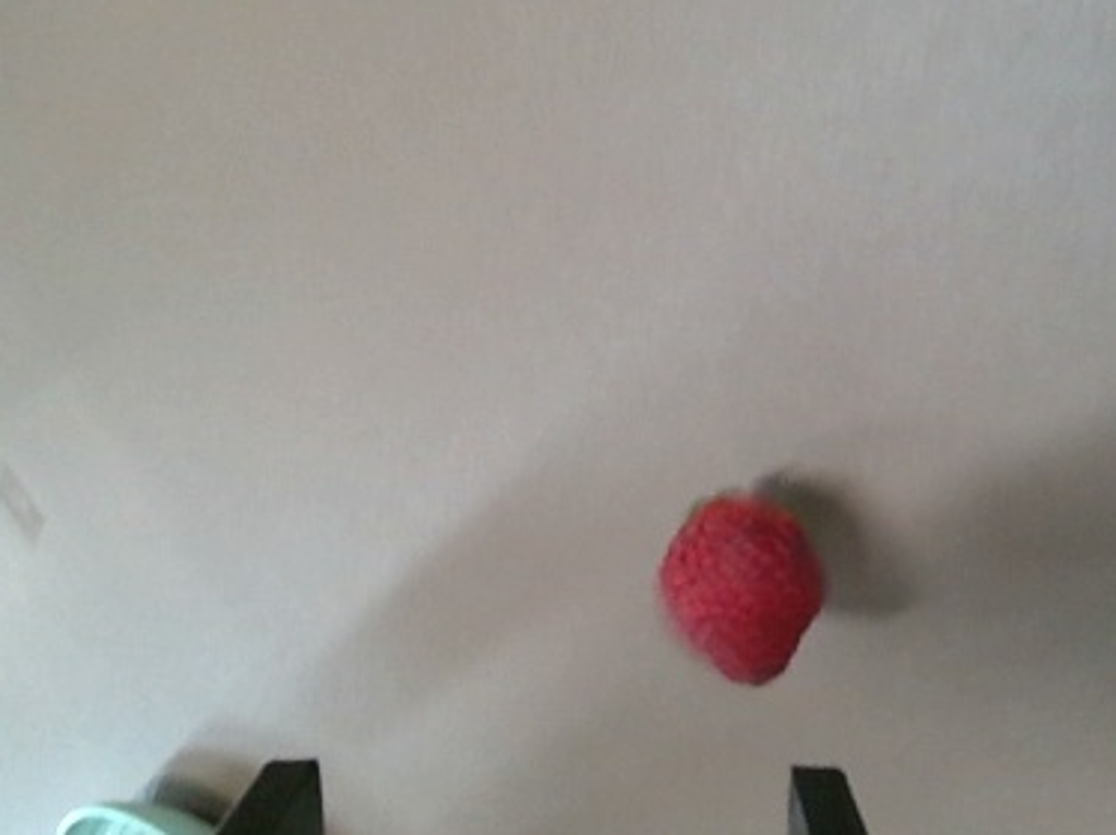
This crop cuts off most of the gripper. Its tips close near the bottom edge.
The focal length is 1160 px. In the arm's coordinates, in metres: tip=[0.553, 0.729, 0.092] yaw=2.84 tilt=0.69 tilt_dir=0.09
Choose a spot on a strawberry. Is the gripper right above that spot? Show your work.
Strawberry: at (738, 580)
Where the gripper would land: (820, 592)
Error right in the image ≈ -0.012 m
Error up in the image ≈ 0.004 m
Image right, in the arm's axes = (cos(yaw), sin(yaw)) = (cos(2.84), sin(2.84)) = (-0.955, 0.297)
Image up, in the arm's axes = (-sin(yaw), cos(yaw)) = (-0.297, -0.955)
Move = error right × image right + error up × image up = -0.012 × (-0.955, 0.297) + 0.004 × (-0.297, -0.955) = (0.010, -0.007) m
Goal = tip + move = (0.553, 0.729) + (0.010, -0.007) = (0.563, 0.722) m
Distance to move = √(0.010² + (-0.007)²) = 0.012 m
Lined up (within 0.02 m)? 0.012 < 0.02, so yes
